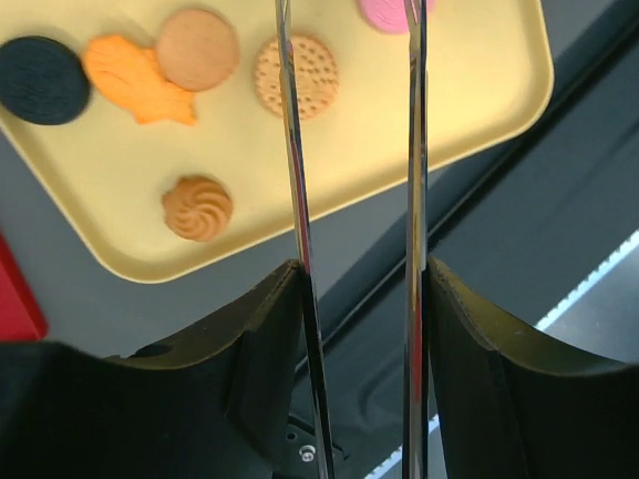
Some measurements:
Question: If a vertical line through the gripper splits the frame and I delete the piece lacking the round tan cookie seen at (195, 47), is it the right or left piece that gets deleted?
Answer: right

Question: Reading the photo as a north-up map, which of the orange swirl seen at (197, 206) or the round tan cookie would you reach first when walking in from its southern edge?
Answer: the orange swirl

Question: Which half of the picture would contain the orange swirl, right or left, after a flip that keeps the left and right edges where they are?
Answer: left

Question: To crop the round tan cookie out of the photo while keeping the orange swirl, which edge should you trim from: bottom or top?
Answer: top

